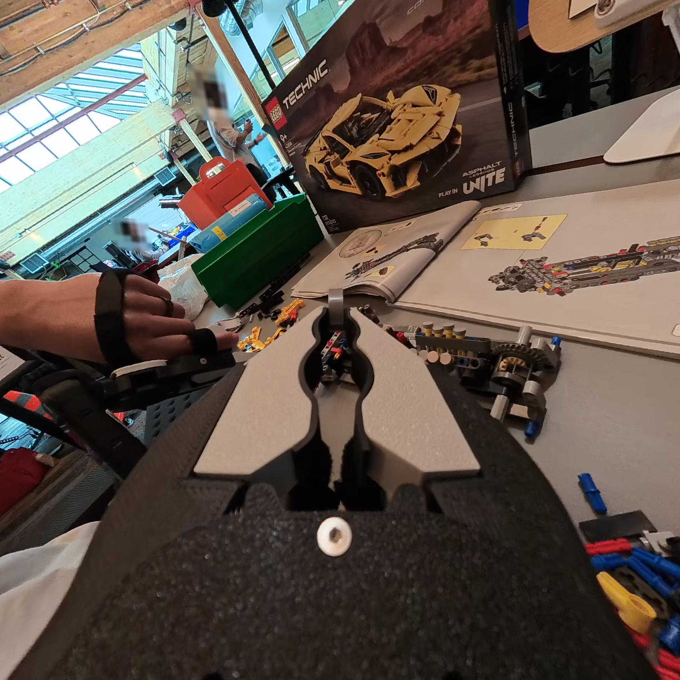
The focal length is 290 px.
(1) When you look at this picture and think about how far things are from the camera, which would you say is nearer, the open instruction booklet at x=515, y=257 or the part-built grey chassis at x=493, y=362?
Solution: part-built grey chassis
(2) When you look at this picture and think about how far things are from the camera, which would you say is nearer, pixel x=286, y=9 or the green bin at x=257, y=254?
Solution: green bin at x=257, y=254
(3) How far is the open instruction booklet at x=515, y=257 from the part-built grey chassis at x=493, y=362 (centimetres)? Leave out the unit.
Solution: 14.0
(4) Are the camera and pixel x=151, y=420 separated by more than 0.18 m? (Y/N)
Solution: Y
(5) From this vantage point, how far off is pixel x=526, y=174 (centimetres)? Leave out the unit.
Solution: 38.3
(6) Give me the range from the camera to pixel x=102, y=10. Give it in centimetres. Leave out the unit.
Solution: 353.3
